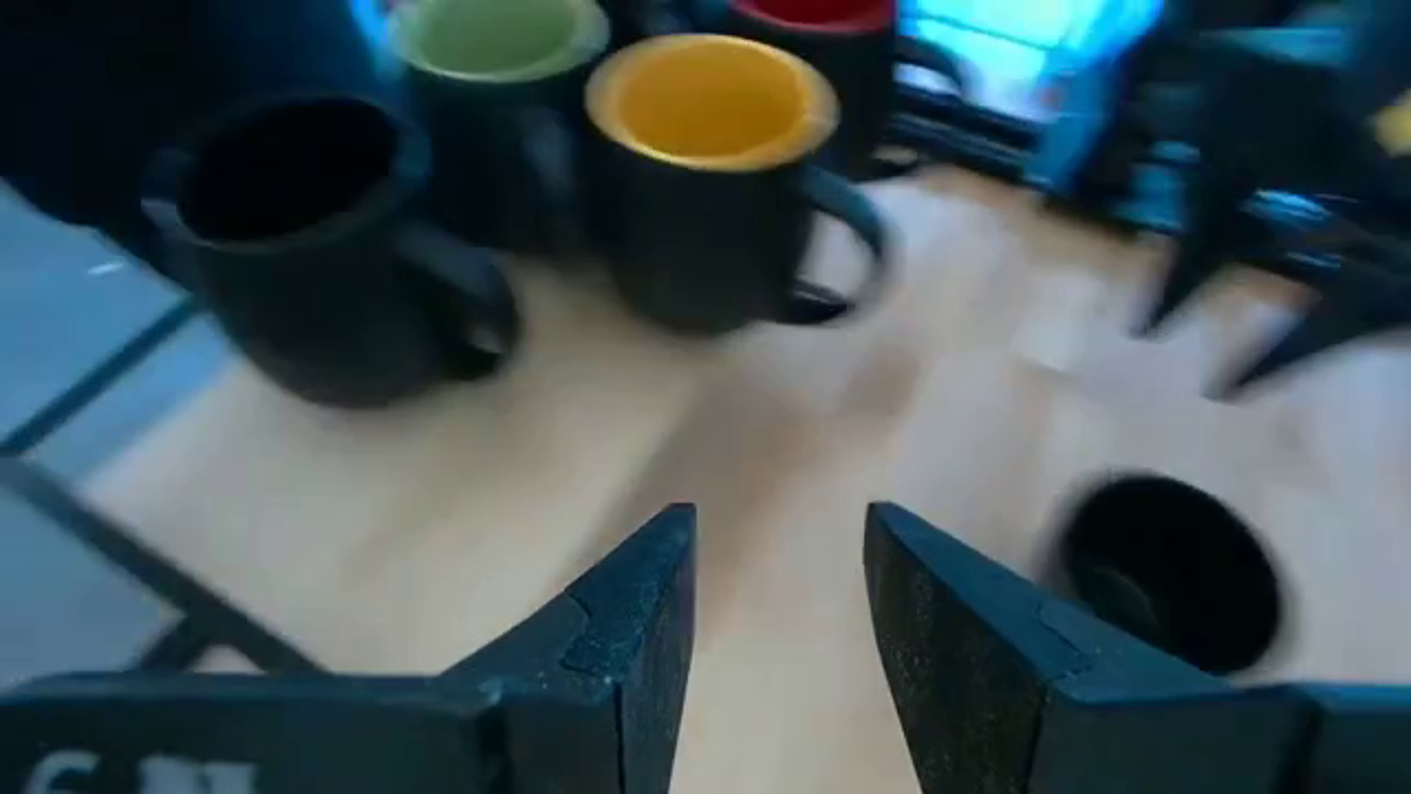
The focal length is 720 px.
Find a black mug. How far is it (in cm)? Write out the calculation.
Position in the image: (364, 318)
Opposite edges: (245, 109), (406, 395)
Span in the image = √((406 - 245)² + (395 - 109)²) = 328 px
Physical span ≈ 12.1 cm
Distance from the camera = focal length · physical span / span in the image = 720 · 12.1 / 328 = 26.6 cm
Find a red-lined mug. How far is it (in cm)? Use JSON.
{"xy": [841, 34], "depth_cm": 31.0}
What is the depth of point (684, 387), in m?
0.329
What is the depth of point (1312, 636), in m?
0.419
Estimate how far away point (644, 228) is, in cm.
28.0
